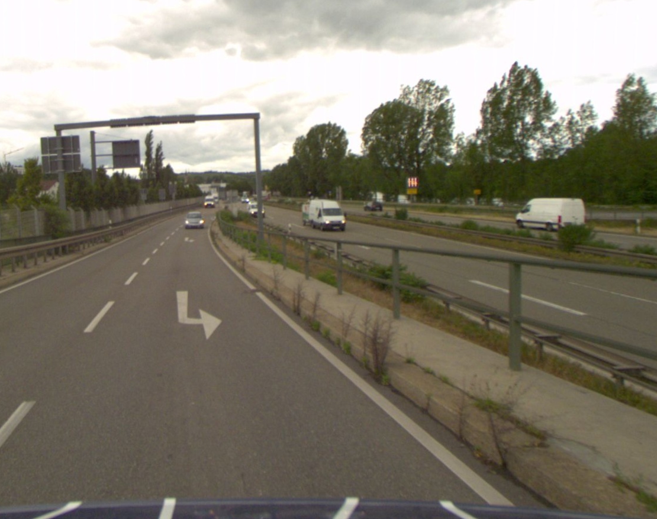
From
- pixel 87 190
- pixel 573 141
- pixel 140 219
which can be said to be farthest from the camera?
pixel 573 141

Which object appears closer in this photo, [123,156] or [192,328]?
[192,328]

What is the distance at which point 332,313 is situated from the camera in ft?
29.8

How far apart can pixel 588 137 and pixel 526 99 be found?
865 cm

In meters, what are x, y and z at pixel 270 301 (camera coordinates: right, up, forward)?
(-1.30, -0.86, 11.16)

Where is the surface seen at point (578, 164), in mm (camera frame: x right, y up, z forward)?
(28689, 12015, 77978)

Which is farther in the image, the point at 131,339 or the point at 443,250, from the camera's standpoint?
the point at 443,250

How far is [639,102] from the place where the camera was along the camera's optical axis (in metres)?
65.5

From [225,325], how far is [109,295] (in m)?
4.60

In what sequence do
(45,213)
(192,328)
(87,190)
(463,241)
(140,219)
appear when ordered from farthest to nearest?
(140,219) → (463,241) → (87,190) → (45,213) → (192,328)

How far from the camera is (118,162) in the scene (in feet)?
142

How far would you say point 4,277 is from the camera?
1425cm

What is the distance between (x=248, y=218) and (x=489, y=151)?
44717 millimetres

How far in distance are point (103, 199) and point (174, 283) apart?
93.1 feet

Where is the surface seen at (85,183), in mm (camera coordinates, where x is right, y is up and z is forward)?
(-15367, 4759, 31220)

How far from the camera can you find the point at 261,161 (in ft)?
97.7

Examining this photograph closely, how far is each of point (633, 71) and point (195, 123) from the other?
5908cm

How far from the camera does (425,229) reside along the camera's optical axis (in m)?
45.6

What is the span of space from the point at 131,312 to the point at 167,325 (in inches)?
60.4

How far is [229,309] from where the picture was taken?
10.2m

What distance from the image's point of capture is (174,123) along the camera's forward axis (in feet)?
93.8

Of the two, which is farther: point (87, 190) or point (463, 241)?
point (463, 241)

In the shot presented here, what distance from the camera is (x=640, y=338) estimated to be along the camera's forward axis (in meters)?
16.5
